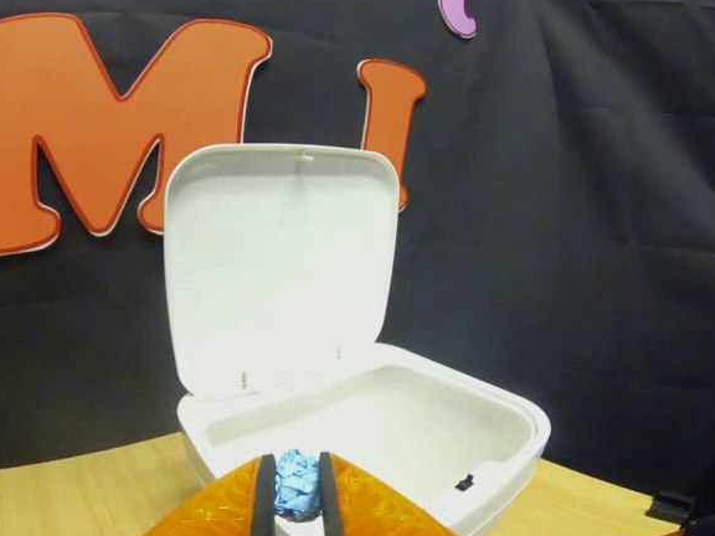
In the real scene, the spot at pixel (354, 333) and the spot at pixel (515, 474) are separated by 0.19 m, point to point.
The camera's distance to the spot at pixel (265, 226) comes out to 0.26 m.
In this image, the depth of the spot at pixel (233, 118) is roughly 0.44 m.
